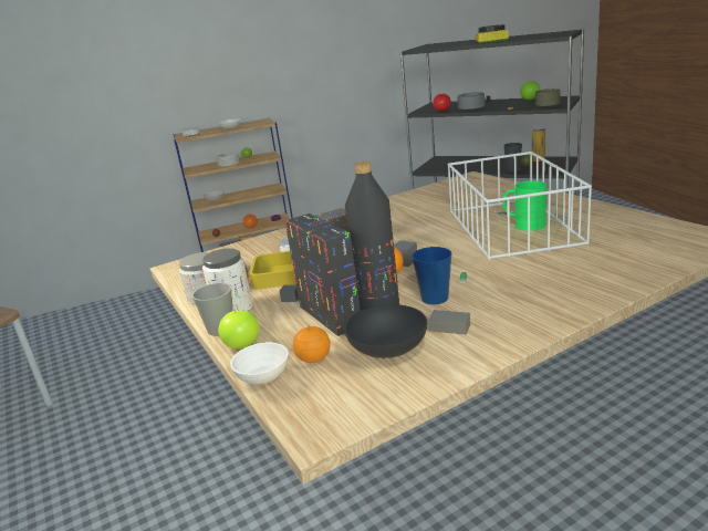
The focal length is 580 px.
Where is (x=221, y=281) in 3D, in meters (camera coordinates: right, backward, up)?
(-0.279, -1.230, -0.034)

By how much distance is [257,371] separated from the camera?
105.9cm

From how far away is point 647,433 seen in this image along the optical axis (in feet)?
6.453

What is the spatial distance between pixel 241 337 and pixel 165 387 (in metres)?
1.642

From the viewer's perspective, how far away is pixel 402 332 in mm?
1116

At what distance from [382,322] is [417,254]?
0.593 feet

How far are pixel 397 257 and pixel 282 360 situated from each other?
409mm

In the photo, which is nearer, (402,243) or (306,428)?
(306,428)

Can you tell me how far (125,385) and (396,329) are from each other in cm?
191.9

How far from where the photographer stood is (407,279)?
134.4 cm

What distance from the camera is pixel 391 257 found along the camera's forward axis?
116.4 centimetres

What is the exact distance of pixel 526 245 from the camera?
144.1 centimetres

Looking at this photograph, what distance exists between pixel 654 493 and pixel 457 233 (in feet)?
3.274

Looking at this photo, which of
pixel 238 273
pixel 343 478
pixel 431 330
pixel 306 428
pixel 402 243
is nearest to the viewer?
pixel 306 428

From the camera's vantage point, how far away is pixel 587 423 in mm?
2046

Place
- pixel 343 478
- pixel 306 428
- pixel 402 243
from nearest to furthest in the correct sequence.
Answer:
pixel 306 428, pixel 402 243, pixel 343 478

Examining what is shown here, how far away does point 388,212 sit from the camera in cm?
113.5

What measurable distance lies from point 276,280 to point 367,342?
37.0 cm

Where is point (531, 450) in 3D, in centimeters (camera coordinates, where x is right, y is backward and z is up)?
(59.6, -195.7, -62.2)

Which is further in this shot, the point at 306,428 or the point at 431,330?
the point at 431,330

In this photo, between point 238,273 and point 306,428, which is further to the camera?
point 238,273

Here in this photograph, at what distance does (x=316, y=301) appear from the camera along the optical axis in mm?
1183

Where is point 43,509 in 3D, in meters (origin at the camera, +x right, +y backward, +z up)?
(-1.056, -1.982, -0.830)
